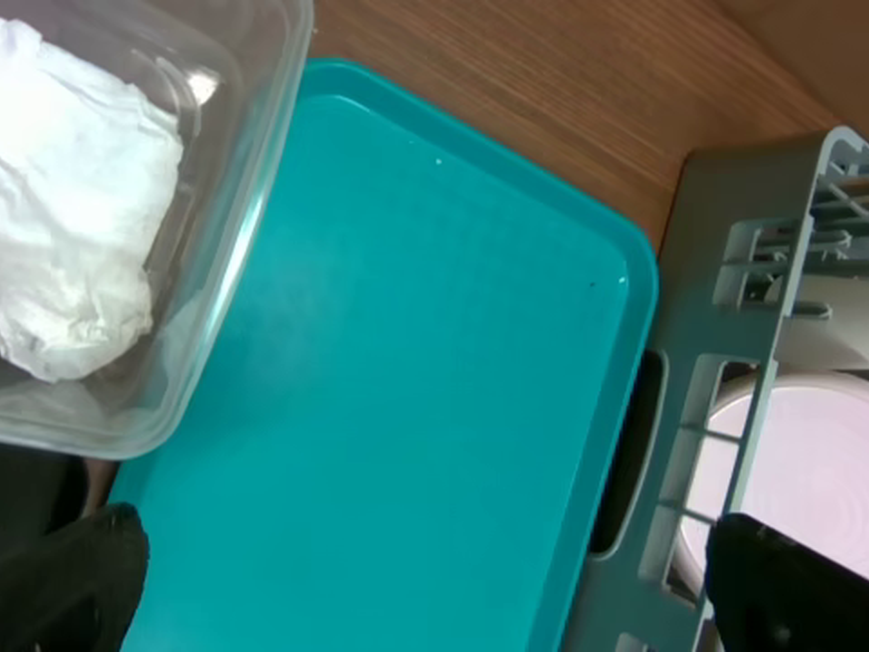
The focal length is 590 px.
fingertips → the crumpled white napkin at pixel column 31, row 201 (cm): 23
